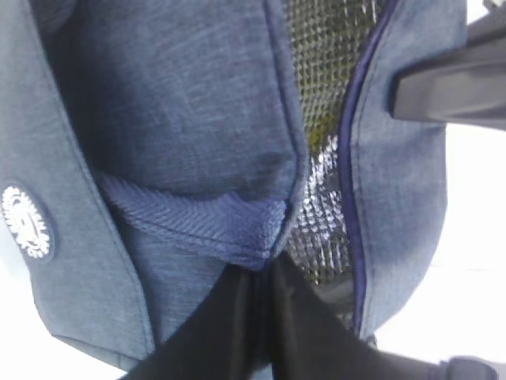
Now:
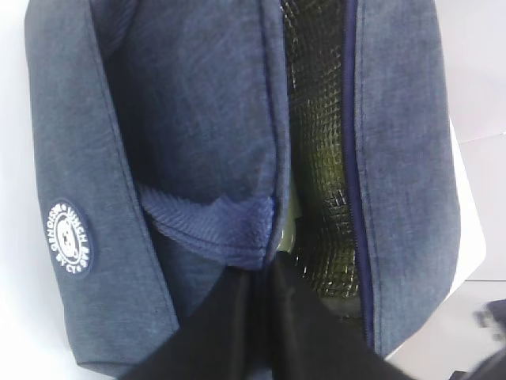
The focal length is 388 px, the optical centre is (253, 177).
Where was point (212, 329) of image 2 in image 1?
on the gripper
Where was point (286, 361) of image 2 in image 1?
on the gripper
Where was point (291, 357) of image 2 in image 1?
on the gripper
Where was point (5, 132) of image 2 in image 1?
out of view
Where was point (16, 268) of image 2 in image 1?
out of view
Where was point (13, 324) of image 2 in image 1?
out of view
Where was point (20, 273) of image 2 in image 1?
out of view
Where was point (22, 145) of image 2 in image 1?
out of view
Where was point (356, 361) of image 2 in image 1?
on the gripper
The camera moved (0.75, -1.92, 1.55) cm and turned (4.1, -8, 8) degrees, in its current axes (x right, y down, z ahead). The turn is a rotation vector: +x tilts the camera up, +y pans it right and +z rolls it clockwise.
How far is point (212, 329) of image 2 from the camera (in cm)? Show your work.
Match in image 1: it moves with the camera, so can't triangulate
Depth by eye ≈ 7.7 cm
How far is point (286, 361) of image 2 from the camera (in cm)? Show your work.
Match in image 1: it moves with the camera, so can't triangulate
Depth by eye ≈ 6.8 cm
